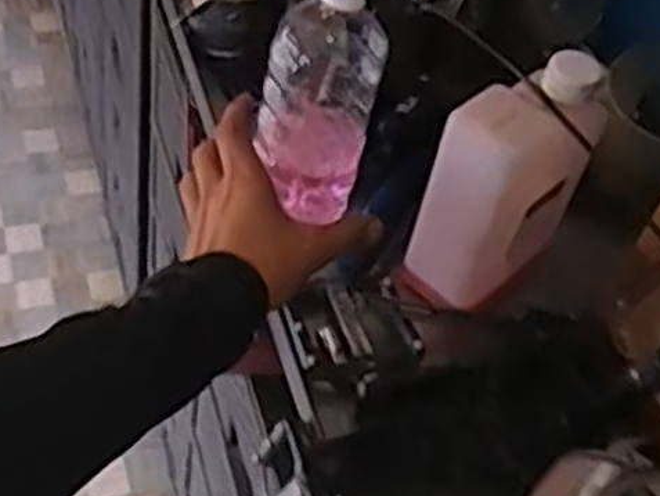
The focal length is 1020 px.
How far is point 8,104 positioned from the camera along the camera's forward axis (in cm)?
202.5

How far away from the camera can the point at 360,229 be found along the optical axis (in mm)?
634

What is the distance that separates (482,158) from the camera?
26.79 inches

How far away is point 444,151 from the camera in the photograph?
692 mm

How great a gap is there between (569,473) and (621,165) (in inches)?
12.89

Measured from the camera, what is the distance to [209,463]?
1073mm

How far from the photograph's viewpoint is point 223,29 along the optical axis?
917 millimetres

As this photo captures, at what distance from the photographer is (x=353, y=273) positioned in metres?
0.783

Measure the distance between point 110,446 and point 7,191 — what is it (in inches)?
58.71

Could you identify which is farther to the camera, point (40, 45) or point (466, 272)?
point (40, 45)

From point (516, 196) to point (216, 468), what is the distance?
0.517 meters

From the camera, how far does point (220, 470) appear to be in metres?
1.058

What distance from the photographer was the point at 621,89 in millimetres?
868

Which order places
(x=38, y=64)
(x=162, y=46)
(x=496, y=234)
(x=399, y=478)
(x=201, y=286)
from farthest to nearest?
(x=38, y=64) → (x=162, y=46) → (x=496, y=234) → (x=399, y=478) → (x=201, y=286)

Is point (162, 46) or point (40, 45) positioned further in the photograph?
point (40, 45)

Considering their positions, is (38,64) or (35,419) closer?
(35,419)

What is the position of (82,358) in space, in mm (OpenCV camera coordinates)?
(-121, 54, 491)

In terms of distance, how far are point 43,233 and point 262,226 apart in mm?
1321

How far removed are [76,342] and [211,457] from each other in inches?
23.87

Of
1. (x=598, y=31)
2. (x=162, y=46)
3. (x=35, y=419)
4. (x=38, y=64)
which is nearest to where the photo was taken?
(x=35, y=419)

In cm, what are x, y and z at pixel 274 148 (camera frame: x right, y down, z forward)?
(-4.1, -7.3, 76.0)

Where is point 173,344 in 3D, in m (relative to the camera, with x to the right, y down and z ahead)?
(-0.081, 0.050, 0.521)
